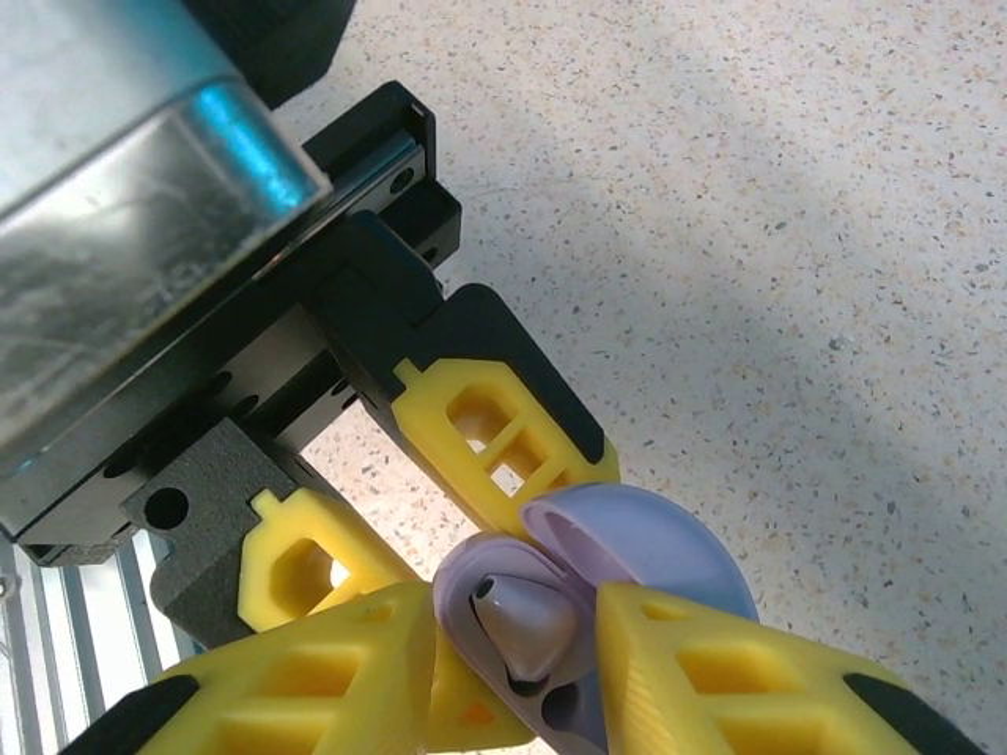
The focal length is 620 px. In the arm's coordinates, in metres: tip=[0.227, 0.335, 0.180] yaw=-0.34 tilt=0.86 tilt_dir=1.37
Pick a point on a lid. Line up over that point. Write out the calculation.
Lid: pixel (617, 534)
Where the gripper would land: (516, 612)
Offset right in the image ≈ 0.016 m
Offset up in the image ≈ 0.011 m
Image right, in the arm's axes = (cos(yaw), sin(yaw)) = (cos(-0.34), sin(-0.34)) = (0.943, -0.333)
Image up, in the arm's axes = (-sin(yaw), cos(yaw)) = (0.333, 0.943)
Move = offset right * image right + offset up * image up = 0.016 * (0.943, -0.333) + 0.011 * (0.333, 0.943) = (0.019, 0.005) m
New position = tip + move = (0.227, 0.335) + (0.019, 0.005) = (0.246, 0.340) m
Length of the move = sqrt(0.019^2 + 0.005^2) = 0.01965 m
Already lined up (within 0.02 m)? 0.01965 < 0.02, so yes
